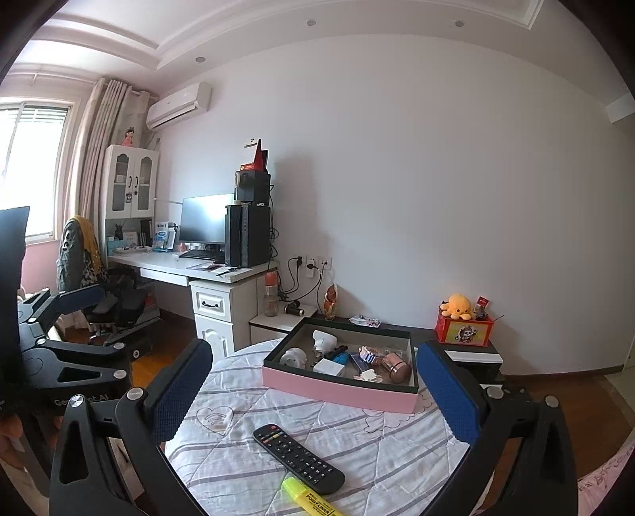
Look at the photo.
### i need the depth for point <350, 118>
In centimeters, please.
Around 134.7 centimeters.

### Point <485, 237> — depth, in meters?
Around 1.200 meters.

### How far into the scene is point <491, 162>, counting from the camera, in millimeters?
Around 1108 millimeters.

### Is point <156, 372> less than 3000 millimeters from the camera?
Yes.

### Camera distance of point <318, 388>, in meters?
Around 0.383 meters.

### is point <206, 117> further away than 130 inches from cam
No.

